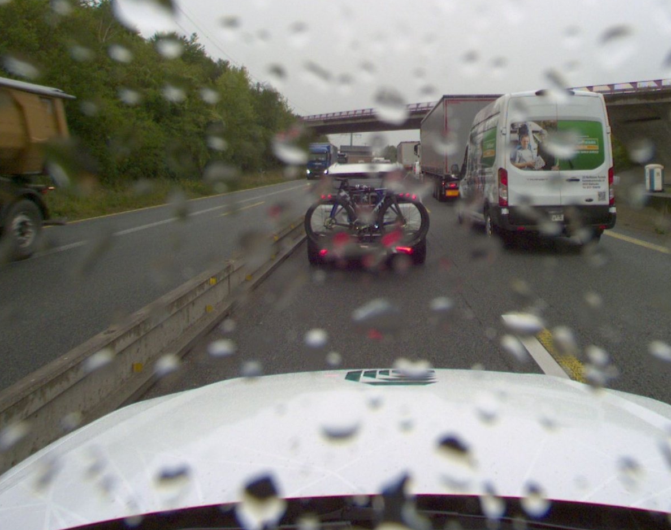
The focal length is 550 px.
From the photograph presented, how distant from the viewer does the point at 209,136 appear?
39.5m

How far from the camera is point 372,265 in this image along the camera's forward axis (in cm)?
725

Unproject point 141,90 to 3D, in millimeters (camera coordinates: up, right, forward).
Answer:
(10353, -11519, 32562)

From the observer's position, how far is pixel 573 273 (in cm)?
867

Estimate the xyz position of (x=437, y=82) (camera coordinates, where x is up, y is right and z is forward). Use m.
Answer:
(6.35, 3.67, 18.46)

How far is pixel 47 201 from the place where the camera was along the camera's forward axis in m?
10.5

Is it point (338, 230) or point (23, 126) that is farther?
point (23, 126)

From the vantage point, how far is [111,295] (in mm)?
7030

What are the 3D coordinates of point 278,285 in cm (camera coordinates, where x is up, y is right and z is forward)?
(-25, -83, 863)

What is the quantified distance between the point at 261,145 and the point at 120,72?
2807 centimetres

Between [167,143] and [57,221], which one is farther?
[167,143]

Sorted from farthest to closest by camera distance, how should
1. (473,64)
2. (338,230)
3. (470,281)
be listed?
(473,64) → (338,230) → (470,281)

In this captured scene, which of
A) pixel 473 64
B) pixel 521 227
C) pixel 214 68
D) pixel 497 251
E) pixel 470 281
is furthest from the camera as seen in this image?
pixel 214 68

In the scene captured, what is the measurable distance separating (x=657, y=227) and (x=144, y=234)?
11358 millimetres

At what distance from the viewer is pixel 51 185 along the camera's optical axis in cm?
1113

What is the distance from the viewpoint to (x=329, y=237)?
23.7ft

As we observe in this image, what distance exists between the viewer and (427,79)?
18459mm

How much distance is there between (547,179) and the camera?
8684mm

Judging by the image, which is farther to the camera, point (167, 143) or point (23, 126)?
point (167, 143)

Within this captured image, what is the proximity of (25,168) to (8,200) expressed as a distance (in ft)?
2.07

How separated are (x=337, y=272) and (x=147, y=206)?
17.1 meters

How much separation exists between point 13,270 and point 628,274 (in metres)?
8.97

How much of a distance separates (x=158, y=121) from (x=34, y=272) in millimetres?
27949
